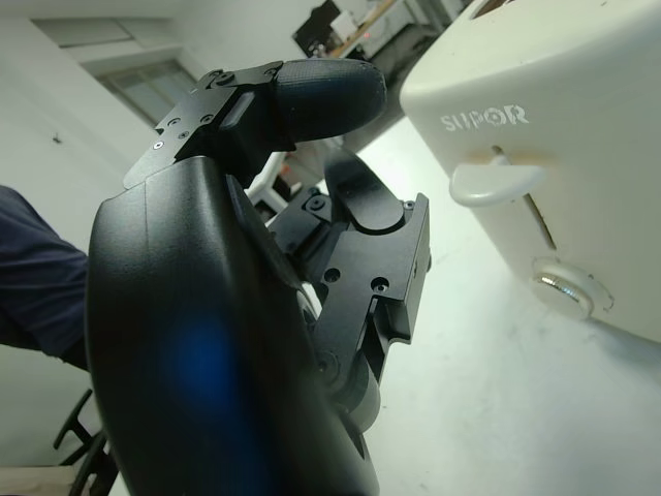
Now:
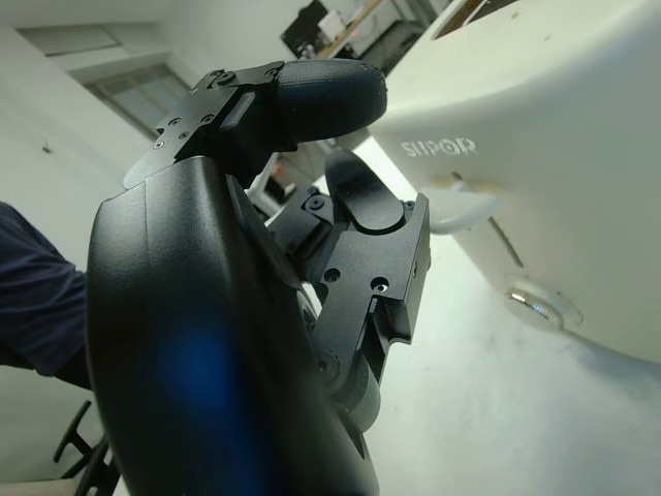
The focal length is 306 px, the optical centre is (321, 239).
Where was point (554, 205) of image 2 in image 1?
[599, 177]
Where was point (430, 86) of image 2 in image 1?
[474, 58]
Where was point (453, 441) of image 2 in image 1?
[473, 428]
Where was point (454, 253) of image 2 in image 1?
[472, 246]
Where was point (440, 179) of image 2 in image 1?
[479, 154]
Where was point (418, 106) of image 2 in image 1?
[463, 77]
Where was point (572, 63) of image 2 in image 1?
[632, 25]
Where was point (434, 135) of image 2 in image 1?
[479, 105]
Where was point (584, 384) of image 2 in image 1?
[609, 372]
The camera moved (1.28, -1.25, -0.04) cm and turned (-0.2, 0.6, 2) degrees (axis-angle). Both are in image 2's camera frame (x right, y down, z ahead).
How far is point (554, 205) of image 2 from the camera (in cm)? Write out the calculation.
Match in image 1: (599, 177)
Lens distortion: small
Corrected for the turn = (599, 177) rotated by (0.2, -0.6, -2) degrees = (591, 167)
Disparity in y = 167 - 205 = -38 px
Pixels from centre = 167 - 239 = -72 px
Depth = (focal length * move down - pixels from centre * move ahead) / disparity = (306 * (-1.25) - (-72) * (-0.04)) / (-38) = (-382.5 - 2.88) / (-38) = -385.38 / (-38) = 10.1 cm
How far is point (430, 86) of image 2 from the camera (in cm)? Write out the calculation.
Match in image 1: (474, 58)
Lens distortion: small
Corrected for the turn = (474, 58) rotated by (0.2, -0.6, -2) degrees = (464, 52)
Disparity in x = 464 - 430 = 34 px
Pixels from centre = 464 - 321 = 143 px
Depth = (focal length * move right - pixels from centre * move ahead) / disparity = (306 * 1.28 - 143 * (-0.04)) / 34 = (391.68 - (-5.72)) / 34 = 397.4 / 34 = 11.7 cm
